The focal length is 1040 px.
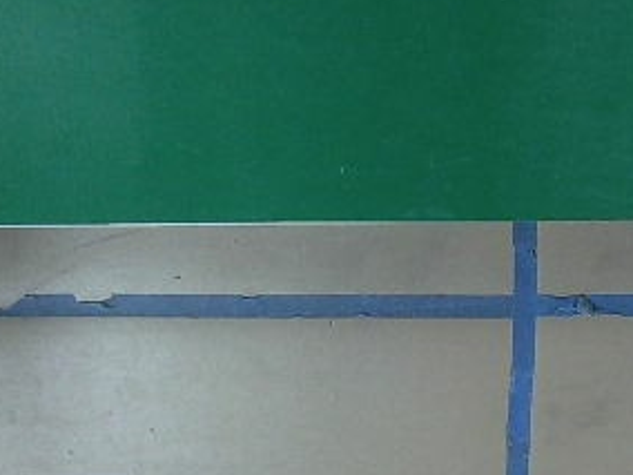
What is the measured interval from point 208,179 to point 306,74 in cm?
4.9

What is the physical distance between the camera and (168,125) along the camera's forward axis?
365 millimetres

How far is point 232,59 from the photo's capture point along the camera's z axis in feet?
1.180

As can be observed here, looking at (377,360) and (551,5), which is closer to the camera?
(551,5)

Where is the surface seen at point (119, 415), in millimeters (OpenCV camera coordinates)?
(-85, 78, 461)

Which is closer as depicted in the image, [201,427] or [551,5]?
[551,5]

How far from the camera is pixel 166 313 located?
0.450 m

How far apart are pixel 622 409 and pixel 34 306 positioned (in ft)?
0.841

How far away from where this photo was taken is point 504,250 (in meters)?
0.433

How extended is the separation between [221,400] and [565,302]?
0.155 metres

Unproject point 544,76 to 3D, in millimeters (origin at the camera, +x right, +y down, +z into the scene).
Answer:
(77, -55, 350)

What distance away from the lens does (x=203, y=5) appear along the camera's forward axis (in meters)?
0.357

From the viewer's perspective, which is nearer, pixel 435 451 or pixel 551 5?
pixel 551 5

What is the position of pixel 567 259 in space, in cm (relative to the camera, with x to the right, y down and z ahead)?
(10.6, 0.9, 43.1)

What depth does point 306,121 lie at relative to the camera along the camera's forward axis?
360mm

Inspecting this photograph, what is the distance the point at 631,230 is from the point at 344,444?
156 millimetres

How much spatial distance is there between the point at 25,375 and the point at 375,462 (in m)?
0.155

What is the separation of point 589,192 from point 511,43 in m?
0.057

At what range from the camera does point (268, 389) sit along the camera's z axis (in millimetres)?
453

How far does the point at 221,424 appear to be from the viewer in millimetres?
458

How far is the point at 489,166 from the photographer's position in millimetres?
355
